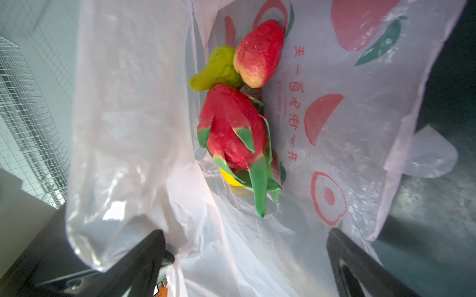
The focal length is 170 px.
**keeping the gripper still, which horizontal direction in the frame should the bag located at x=347, y=115 go to line up with it?**
Left.

**If the robot picked up the bag located at x=347, y=115, would it need to carry it left or right to reach the strawberry located at x=259, y=54?**
Left.

**When the dragon fruit located at x=232, y=129 is moved to the bag located at x=347, y=115, does it go right or left in the photo?**
Right.

**which direction does the bag located at x=347, y=115 need to be dragged to reach the green pear located at x=219, y=69, right or left?**
Left.

**Picture-wise, does getting the strawberry located at x=259, y=54 to the bag located at x=347, y=115 require moving it down or up?**
Down.

